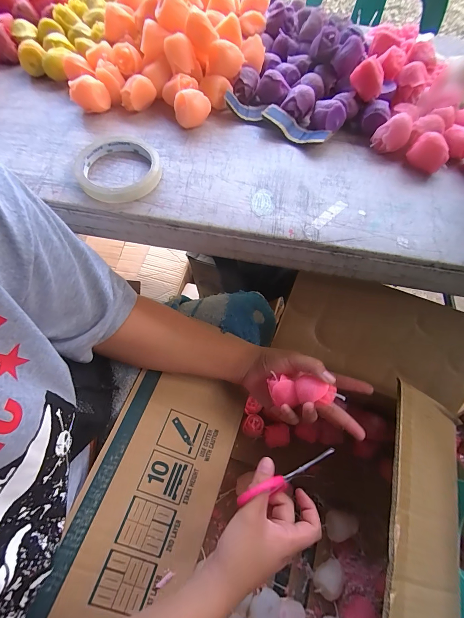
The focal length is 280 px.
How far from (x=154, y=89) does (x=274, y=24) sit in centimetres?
23.7

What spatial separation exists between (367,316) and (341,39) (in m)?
0.376

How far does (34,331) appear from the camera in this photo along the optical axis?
8.44 inches

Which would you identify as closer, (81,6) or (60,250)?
(60,250)

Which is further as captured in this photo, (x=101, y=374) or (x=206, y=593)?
(x=101, y=374)

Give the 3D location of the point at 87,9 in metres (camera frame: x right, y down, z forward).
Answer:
(-0.229, -0.473, 0.444)

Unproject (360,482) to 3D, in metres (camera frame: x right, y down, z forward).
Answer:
(0.208, 0.280, 0.455)

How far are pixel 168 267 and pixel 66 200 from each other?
22.50 inches

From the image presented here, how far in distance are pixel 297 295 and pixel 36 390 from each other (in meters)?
0.321

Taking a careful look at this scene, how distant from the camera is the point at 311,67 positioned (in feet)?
1.304

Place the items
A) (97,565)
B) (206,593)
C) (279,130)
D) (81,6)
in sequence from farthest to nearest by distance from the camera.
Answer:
(81,6) > (279,130) > (97,565) > (206,593)

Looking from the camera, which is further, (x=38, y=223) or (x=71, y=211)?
(x=71, y=211)

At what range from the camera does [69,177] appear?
31.8cm

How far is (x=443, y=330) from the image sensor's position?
382mm

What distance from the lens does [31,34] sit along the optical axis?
414 mm

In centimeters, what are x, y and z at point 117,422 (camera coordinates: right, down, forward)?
(-14.4, 14.2, 35.3)

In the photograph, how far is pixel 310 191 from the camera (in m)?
0.325

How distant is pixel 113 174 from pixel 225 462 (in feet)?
1.249

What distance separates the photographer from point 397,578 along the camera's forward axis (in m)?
0.268

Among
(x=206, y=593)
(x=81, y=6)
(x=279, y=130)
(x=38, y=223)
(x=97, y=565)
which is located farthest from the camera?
(x=81, y=6)

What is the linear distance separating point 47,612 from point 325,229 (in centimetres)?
47.0

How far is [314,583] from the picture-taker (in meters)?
0.397

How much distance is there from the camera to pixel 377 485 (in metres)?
0.452
